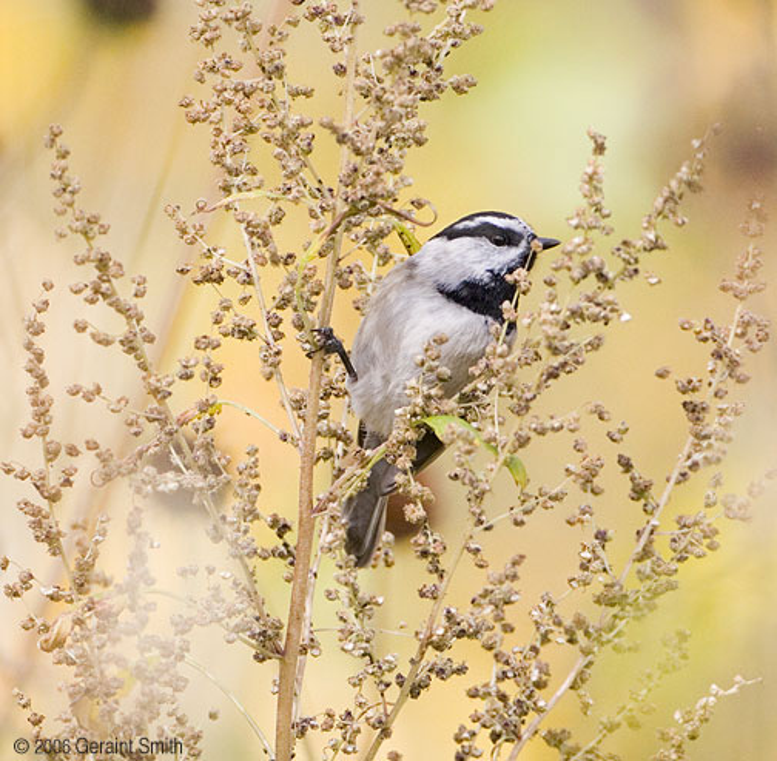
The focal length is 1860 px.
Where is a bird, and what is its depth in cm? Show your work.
Location: (403, 335)
Opposite edges: (347, 550), (492, 211)
Size in the image = √((492 - 347)² + (550 - 211)²) = 369 px
True size ≈ 12.2 cm
Depth = focal length × true size / size in the image = 1860 × 12.2 / 369 = 61.5 cm
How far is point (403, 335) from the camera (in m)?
0.607
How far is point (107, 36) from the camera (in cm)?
63.2
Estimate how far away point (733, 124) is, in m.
0.636
